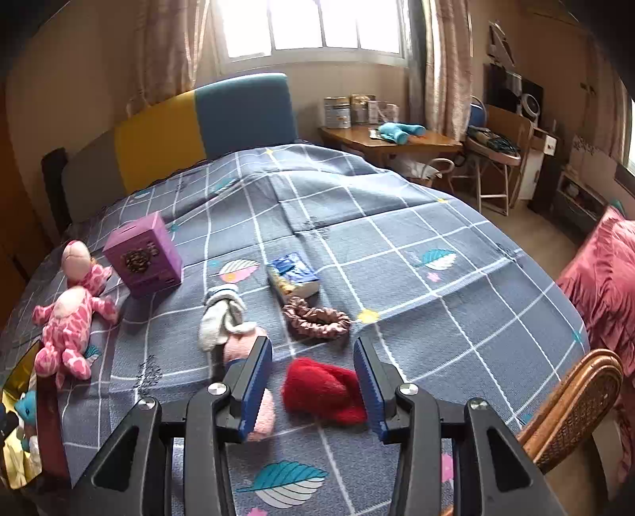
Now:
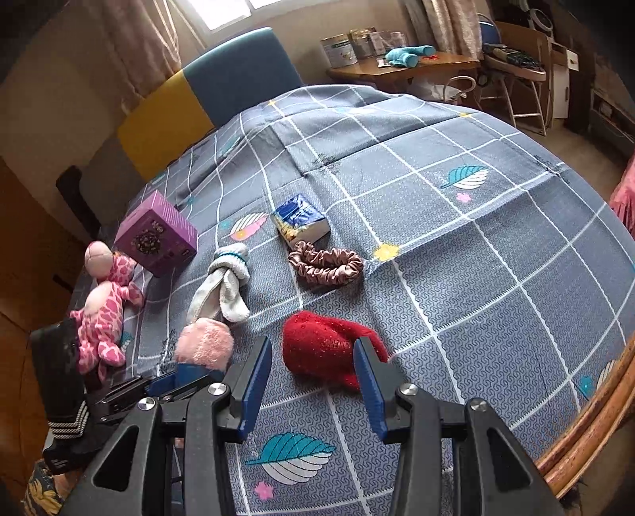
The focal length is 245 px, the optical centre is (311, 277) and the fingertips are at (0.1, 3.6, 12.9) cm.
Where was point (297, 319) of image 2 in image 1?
[300, 363]
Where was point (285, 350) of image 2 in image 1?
[288, 389]
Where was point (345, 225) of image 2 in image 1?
[333, 288]
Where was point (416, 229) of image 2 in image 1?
[393, 300]
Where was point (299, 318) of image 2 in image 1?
[301, 362]
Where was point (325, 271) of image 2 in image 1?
[317, 326]
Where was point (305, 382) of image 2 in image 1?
[298, 418]
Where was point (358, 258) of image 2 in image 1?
[347, 318]
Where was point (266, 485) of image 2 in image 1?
[260, 510]
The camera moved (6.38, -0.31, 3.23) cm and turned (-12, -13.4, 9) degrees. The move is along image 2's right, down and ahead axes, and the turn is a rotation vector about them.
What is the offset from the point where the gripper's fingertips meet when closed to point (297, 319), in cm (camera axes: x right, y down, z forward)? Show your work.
In image 1: (300, 363)
Lens distortion: small
Corrected for the turn = (300, 363) rotated by (12, 13.4, -9) degrees = (366, 306)
Parallax in x = 366 - 297 = 69 px
Pixels from centre = 366 - 311 = 55 px
Depth = (focal length * move right - pixels from centre * move ahead) / parallax = (245 * 6.38 - 55 * 3.23) / 69 = (1563.1 - 177.65) / 69 = 1385.45 / 69 = 20.1 cm
Right of the camera = (x - centre x) * depth / focal length = (297 - 311) * 20.1 / 245 = -1.1 cm
Down from the camera = (y - centre y) * depth / focal length = (319 - 277) * 20.1 / 245 = 3.4 cm
From the fingertips = (right, down, depth) - fingertips = (-1.1, 3.4, 20.1) - (0.1, 3.6, 12.9) = (-1.2, -0.2, 7.2) cm
Is that point where the fingertips would close? no
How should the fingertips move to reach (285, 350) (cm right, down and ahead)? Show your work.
In image 1: (288, 389)
Lens distortion: small
Corrected for the turn = (288, 389) rotated by (12, 13.4, -9) degrees = (358, 330)
Parallax in x = 358 - 285 = 73 px
Pixels from centre = 358 - 311 = 47 px
Depth = (focal length * move right - pixels from centre * move ahead) / parallax = (245 * 6.38 - 47 * 3.23) / 73 = (1563.1 - 151.81) / 73 = 1411.29 / 73 = 19.3 cm
Right of the camera ≈ -2.1 cm
Down from the camera ≈ 6.0 cm
From the fingertips = (right, down, depth) - fingertips = (-2.1, 6.0, 19.3) - (0.1, 3.6, 12.9) = (-2.2, 2.4, 6.4) cm
Is that point where the fingertips would close? no
